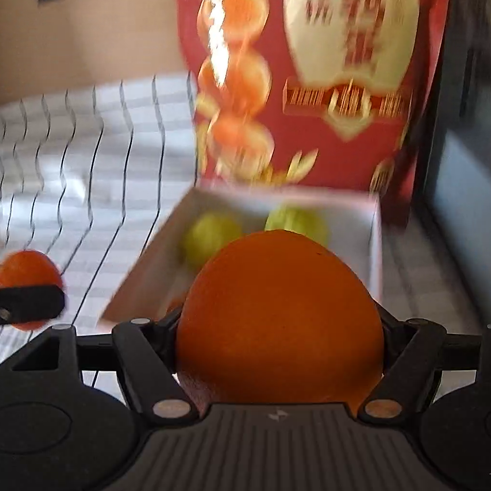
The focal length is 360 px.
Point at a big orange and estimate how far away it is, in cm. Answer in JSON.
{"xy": [280, 323], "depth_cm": 8.9}
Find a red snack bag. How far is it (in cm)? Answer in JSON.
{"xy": [312, 10], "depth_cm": 27.6}
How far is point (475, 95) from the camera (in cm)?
34.9
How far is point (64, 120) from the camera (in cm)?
45.2
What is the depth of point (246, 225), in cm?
38.1
